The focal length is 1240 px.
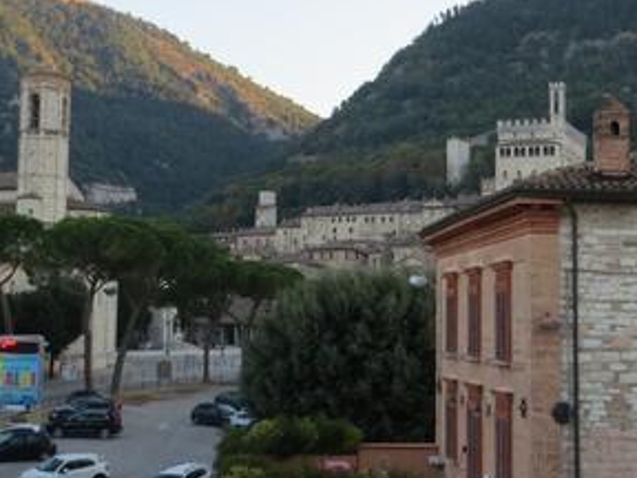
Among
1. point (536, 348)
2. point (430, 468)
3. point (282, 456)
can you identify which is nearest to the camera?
point (536, 348)

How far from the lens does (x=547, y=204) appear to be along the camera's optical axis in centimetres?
2218

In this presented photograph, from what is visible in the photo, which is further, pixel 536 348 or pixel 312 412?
pixel 312 412

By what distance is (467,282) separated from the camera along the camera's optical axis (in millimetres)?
27706

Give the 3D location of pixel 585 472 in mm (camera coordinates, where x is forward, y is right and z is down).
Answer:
(22164, 4709, 4108)

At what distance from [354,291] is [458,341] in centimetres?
1126

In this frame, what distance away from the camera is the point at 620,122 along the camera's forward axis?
22.9 metres

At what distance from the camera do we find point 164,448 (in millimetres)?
57248

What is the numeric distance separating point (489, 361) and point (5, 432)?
3278cm

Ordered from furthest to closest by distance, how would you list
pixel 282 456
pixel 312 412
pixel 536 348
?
pixel 312 412
pixel 282 456
pixel 536 348

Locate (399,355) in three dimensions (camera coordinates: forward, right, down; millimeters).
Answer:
(38159, 2468, 3524)

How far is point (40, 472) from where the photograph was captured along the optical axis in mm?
45778

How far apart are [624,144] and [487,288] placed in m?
4.68

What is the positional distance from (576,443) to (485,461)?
4188 millimetres

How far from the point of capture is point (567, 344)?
2220 cm

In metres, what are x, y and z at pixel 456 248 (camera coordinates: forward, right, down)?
(28.69, 3.19, 0.22)

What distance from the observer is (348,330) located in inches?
1552

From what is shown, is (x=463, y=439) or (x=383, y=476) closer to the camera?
(x=383, y=476)

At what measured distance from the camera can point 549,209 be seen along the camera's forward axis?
2221 centimetres

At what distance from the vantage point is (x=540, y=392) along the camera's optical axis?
72.4 ft

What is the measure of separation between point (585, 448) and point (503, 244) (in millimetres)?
4371

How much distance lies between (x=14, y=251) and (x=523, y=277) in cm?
5925

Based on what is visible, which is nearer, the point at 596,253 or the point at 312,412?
the point at 596,253
